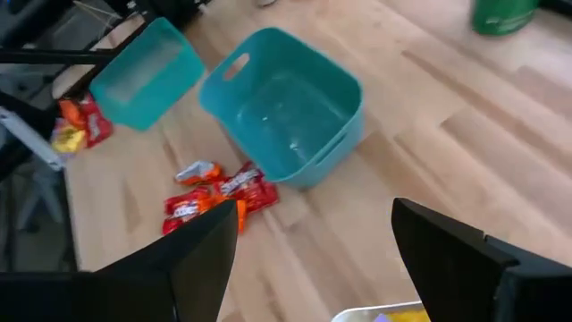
What's the 3D distance point 232,303 to point 396,179?
Options: 17.0 cm | 49.0 cm | 34.5 cm | 24.2 cm
24.2 cm
Does the gap between the lens and point 230,212 exceed 5 cm?
Options: No | Yes
Yes
Could you estimate how far point 280,52 is from the camera?
Options: 20.8 cm | 10.6 cm | 40.8 cm
40.8 cm
please estimate depth for point 396,179
Options: 33.0 cm | 18.0 cm
33.0 cm
